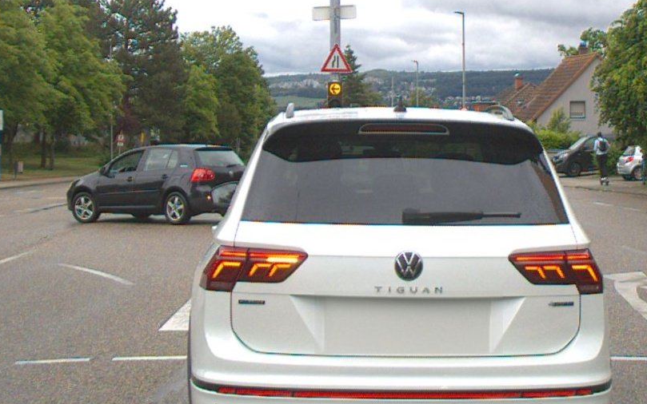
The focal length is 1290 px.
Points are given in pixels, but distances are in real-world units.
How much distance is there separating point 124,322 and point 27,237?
11.6 m

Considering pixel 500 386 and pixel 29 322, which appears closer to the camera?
pixel 500 386

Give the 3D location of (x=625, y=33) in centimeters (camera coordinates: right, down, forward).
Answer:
(1104, -588, 4655)

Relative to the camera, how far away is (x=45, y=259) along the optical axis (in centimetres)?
1739

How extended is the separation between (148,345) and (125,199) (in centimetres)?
1596

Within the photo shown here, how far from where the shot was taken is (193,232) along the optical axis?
22.1 meters

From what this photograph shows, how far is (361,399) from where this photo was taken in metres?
4.90

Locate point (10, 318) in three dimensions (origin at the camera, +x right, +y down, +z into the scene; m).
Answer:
(-2.75, 0.97, 11.60)

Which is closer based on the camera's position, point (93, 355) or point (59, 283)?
point (93, 355)

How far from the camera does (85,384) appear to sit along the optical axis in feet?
27.3

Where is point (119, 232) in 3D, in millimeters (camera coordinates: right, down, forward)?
(-3476, 499, 22325)

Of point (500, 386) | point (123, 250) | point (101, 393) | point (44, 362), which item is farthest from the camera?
point (123, 250)

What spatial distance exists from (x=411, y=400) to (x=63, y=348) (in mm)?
5439

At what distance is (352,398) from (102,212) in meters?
21.9

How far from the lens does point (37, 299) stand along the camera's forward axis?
12960 millimetres

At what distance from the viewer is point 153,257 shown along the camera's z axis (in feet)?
56.9

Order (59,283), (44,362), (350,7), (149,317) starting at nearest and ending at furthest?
(44,362)
(149,317)
(59,283)
(350,7)

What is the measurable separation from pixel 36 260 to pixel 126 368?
8.98m

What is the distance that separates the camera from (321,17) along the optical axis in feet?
112

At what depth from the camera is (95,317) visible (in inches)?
459

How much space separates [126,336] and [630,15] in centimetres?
3846

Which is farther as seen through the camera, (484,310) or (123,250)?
(123,250)

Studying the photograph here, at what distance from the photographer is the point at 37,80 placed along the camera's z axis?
6549cm
